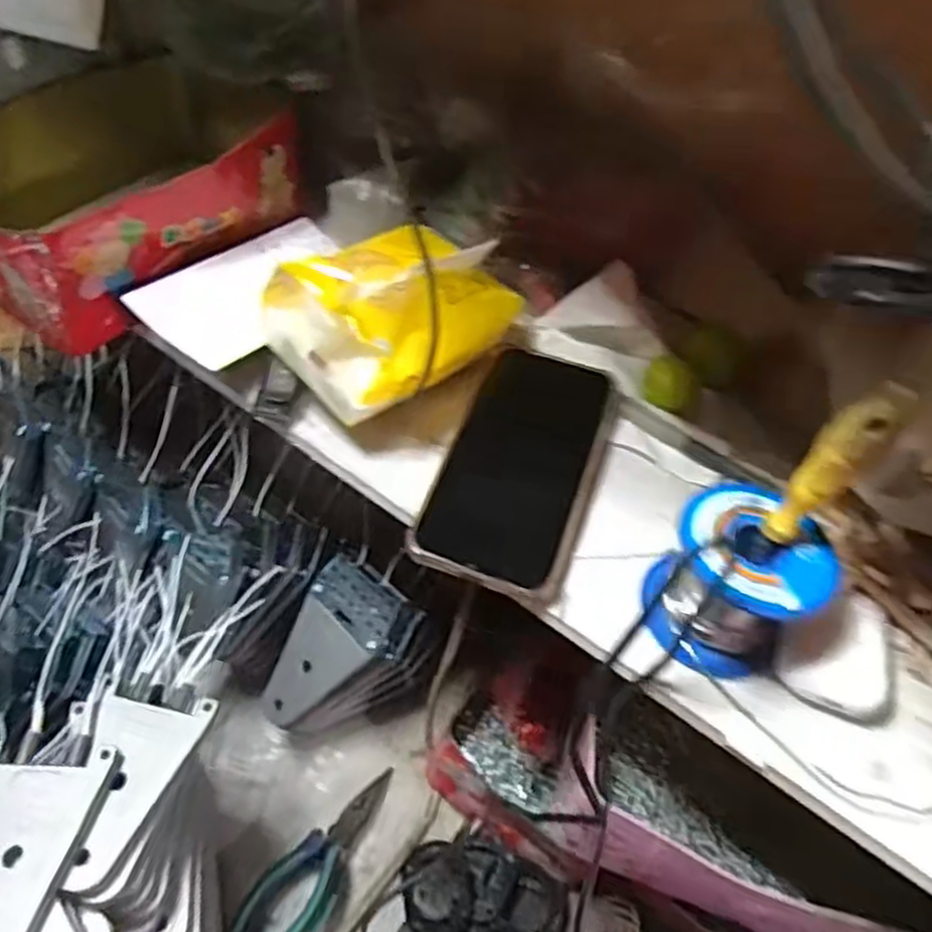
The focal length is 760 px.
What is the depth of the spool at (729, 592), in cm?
33.4
